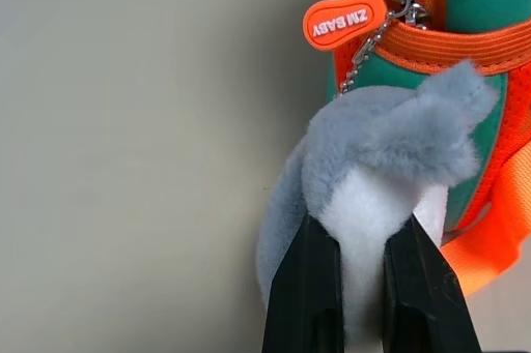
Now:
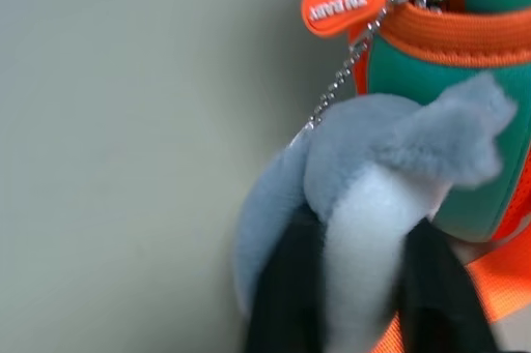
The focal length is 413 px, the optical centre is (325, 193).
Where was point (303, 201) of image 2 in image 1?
moved
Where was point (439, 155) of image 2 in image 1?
moved
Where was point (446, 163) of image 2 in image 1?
moved
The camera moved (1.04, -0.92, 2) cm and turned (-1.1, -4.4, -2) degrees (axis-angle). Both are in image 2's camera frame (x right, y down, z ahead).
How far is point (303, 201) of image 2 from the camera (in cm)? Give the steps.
Match in image 1: it moved, so can't triangulate
Depth by eye ~ 11.1 cm
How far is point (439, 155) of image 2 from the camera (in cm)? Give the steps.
Match in image 1: it moved, so can't triangulate
Depth by eye ~ 9.0 cm
